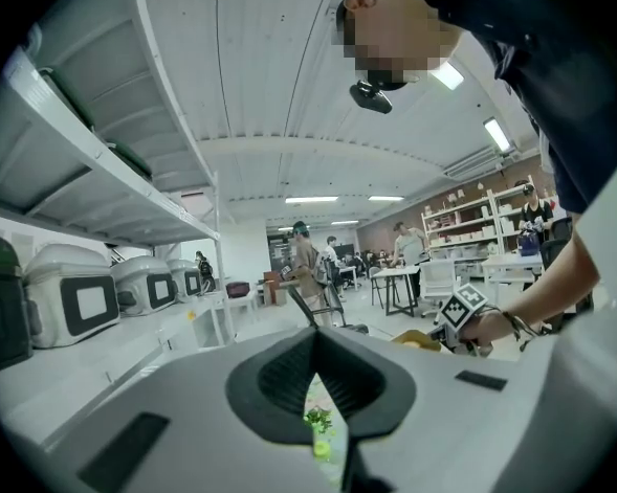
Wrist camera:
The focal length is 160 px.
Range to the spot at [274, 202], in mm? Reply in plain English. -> The z-distance from the camera to the spot at [274, 202] is 4067 millimetres.
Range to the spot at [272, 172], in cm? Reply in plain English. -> The spot at [272, 172] has a depth from the camera of 277.2 centimetres.
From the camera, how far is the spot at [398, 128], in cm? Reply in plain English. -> Relative to the camera, the spot at [398, 128] sits at a depth of 185.0 centimetres.
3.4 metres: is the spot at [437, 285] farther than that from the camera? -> No.
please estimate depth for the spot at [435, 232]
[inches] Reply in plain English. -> The range from the camera to the spot at [435, 232] is 150.8 inches.
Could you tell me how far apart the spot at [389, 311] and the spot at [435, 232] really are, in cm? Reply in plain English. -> As the crow flies, the spot at [389, 311] to the spot at [435, 232] is 305.0 centimetres.
